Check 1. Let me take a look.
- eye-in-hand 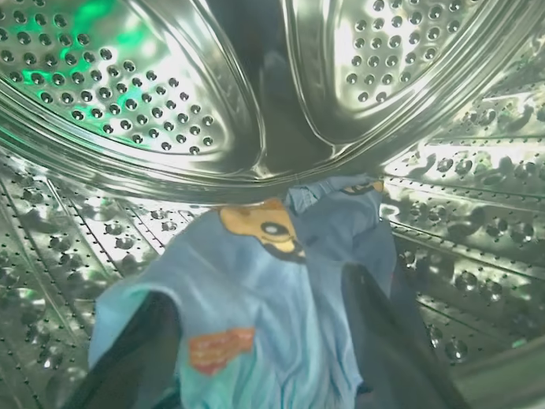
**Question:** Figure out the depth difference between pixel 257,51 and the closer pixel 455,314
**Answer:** Approximately 2.4 in.

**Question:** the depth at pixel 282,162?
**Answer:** Approximately 15.0 in.

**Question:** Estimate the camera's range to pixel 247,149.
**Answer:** Approximately 14.6 in.

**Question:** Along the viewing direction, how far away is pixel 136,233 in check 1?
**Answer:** Approximately 13.4 in.

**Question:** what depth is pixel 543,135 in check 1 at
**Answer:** Approximately 9.9 in.

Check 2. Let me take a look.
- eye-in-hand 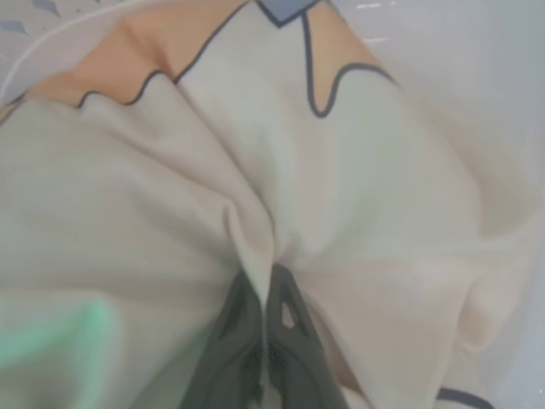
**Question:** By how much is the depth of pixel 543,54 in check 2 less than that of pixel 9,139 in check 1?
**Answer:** 7.5 in.

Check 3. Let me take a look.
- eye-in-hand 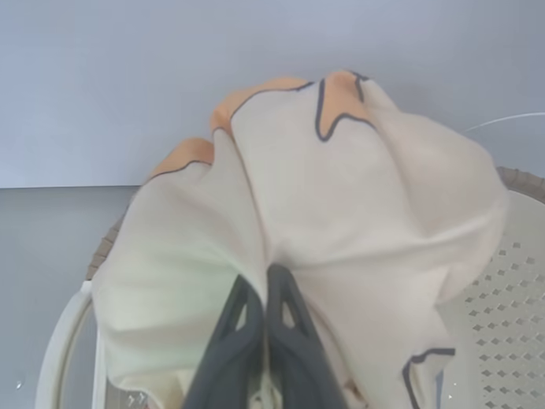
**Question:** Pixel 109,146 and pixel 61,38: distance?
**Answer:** Approximately 4.2 in.

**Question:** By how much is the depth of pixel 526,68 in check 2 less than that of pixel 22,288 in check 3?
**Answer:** 8.2 in.

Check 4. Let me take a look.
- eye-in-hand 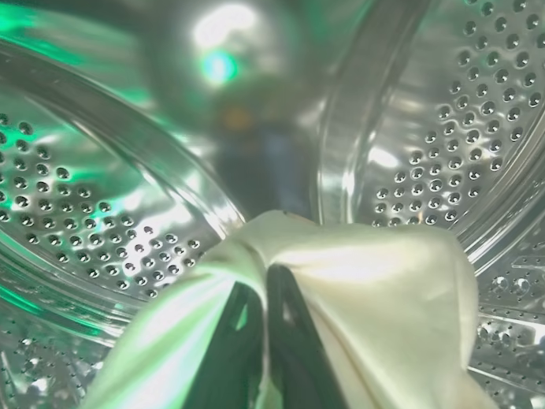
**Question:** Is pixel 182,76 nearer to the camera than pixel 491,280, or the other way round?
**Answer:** Pixel 182,76.

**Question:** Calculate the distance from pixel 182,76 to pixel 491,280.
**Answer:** Approximately 10.9 in.

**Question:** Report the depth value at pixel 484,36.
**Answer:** Approximately 9.5 in.

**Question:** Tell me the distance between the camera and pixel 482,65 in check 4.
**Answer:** Approximately 9.9 in.

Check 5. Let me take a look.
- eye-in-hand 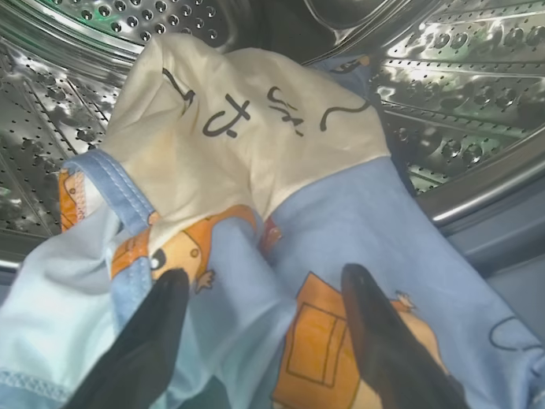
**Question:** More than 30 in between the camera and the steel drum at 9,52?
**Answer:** No.

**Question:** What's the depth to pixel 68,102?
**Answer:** Approximately 13.5 in.

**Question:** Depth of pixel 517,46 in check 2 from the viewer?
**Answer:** Approximately 5.0 in.

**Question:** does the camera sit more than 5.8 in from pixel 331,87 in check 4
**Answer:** Yes.

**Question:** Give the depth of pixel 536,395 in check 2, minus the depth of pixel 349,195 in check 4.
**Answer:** -5.8 in.

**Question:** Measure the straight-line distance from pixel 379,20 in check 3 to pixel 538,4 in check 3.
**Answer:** Approximately 2.7 in.

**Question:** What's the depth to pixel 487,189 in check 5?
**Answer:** Approximately 5.4 in.

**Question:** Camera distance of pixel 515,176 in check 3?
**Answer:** Approximately 8.5 in.

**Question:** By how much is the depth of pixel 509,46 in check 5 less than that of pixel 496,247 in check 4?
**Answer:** 1.8 in.

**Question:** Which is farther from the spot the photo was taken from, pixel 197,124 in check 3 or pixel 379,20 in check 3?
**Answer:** Pixel 197,124 in check 3.

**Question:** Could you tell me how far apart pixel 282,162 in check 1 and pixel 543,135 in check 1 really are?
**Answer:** Approximately 8.5 in.

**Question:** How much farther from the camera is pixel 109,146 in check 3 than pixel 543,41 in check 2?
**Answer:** 5.7 in.

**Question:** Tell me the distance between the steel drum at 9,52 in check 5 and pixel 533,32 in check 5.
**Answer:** Approximately 15.9 in.

